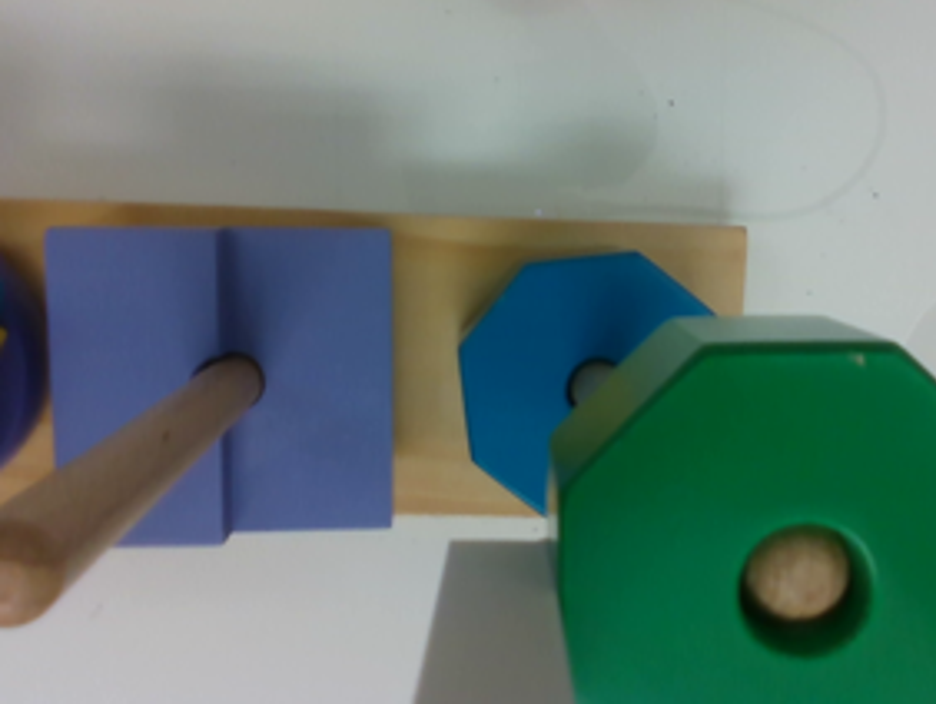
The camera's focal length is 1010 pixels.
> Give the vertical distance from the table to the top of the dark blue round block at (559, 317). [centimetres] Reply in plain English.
The top of the dark blue round block at (559, 317) is 5 centimetres above the table.
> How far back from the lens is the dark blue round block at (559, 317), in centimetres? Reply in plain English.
The dark blue round block at (559, 317) lies at roughly 26 centimetres from the camera.
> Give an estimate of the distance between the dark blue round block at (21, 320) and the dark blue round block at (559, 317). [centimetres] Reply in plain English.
Measured in 3D, the distance from the dark blue round block at (21, 320) to the dark blue round block at (559, 317) is 14 centimetres.
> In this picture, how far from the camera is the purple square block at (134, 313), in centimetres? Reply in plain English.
Measured from the camera, the purple square block at (134, 313) is 24 centimetres away.
